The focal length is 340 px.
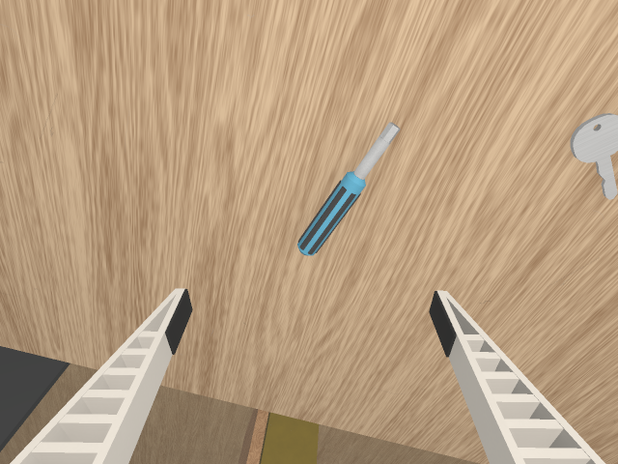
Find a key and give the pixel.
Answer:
(598, 148)

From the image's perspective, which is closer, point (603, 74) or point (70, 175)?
point (603, 74)

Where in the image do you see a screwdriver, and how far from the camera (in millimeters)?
[344, 196], 225 millimeters

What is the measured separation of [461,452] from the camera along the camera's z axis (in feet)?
1.348

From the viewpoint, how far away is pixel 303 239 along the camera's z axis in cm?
25.1

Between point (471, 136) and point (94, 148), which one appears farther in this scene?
point (94, 148)

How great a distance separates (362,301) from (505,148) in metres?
0.158

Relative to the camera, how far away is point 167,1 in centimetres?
18.8

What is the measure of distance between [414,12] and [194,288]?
262 mm

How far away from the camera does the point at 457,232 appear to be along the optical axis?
250 millimetres

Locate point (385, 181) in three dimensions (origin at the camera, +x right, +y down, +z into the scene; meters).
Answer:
(0.053, -0.035, 0.233)

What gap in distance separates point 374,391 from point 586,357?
19.8 centimetres

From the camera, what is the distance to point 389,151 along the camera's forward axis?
0.222m

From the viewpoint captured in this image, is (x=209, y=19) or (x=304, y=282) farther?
(x=304, y=282)

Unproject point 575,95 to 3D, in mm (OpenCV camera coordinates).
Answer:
(153, -79, 195)

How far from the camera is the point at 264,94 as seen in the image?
0.689ft

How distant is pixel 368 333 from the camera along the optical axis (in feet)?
1.032

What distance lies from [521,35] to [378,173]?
0.106m

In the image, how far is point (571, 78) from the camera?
19.1cm
